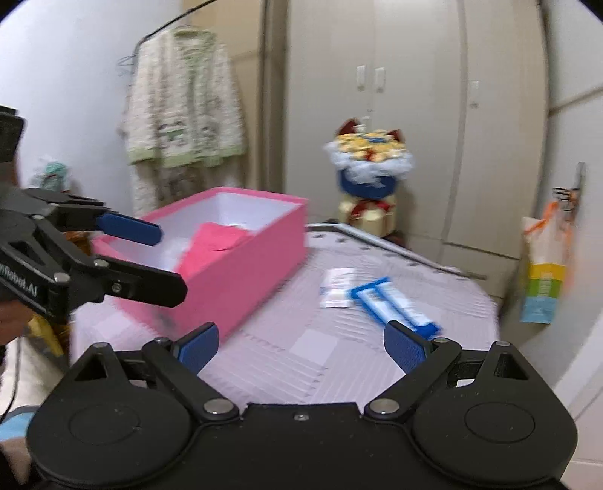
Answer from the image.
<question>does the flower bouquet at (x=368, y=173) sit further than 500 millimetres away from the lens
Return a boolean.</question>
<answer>True</answer>
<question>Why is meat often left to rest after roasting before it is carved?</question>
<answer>Resting helps the meat hold on to more of its juices when it is cut.</answer>
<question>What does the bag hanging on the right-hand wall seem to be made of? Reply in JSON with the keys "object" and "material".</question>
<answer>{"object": "hanging bag", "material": "plastic"}</answer>
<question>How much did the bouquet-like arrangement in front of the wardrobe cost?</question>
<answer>Can't tell from the photo.</answer>
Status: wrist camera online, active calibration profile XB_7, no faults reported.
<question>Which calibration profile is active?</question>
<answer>The active calibration profile is XB_7.</answer>
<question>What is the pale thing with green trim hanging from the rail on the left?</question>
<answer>It is a knitted-looking garment, like a cardigan or jacket.</answer>
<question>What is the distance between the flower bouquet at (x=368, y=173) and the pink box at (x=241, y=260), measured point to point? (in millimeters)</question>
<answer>Approx. 574 millimetres.</answer>
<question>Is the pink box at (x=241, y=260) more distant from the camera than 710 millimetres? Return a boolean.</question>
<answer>False</answer>
